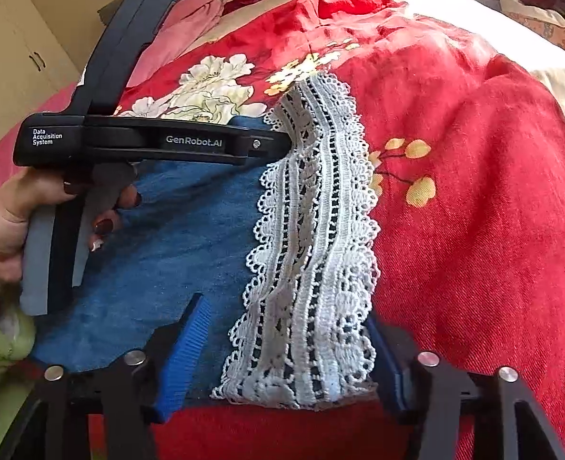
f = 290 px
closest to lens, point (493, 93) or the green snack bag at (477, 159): no green snack bag in this image
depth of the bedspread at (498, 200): 4.2 inches
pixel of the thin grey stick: no thin grey stick visible
